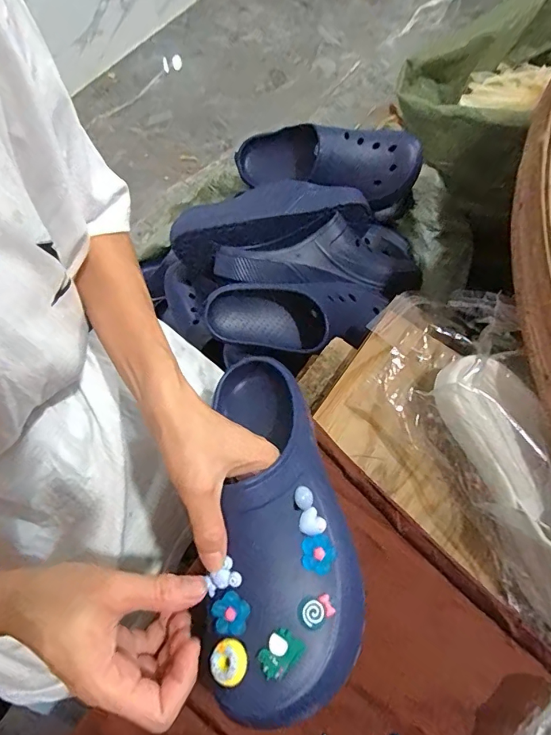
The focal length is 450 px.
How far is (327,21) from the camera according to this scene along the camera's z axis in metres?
1.831

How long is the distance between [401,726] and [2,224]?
1.455 feet

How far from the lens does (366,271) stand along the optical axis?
0.654 meters

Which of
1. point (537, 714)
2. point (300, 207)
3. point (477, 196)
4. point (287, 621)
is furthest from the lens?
point (477, 196)

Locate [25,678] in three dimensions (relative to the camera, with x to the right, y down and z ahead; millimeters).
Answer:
(-245, 304, 443)

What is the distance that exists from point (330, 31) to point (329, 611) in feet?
6.998

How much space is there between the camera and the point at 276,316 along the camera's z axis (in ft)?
2.043

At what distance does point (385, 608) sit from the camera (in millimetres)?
380

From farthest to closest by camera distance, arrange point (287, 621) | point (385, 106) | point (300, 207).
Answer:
1. point (385, 106)
2. point (300, 207)
3. point (287, 621)

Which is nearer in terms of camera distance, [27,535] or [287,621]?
[287,621]

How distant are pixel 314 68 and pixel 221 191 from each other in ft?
3.375

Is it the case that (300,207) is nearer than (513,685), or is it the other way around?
(513,685)

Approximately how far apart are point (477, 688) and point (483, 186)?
0.950m

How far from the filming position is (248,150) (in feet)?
2.508

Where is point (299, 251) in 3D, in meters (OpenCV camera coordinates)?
(0.035, -0.166, 0.647)

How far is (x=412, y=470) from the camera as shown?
41.6 centimetres

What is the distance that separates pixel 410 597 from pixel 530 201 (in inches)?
14.23

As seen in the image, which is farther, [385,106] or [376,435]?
[385,106]

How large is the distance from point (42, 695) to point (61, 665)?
0.927 ft

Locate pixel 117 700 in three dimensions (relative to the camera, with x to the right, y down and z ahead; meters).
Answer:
(-0.088, 0.185, 0.251)

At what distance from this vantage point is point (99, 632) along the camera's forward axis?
262 mm

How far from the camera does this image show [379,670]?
1.191 feet

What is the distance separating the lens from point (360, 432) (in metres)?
0.425
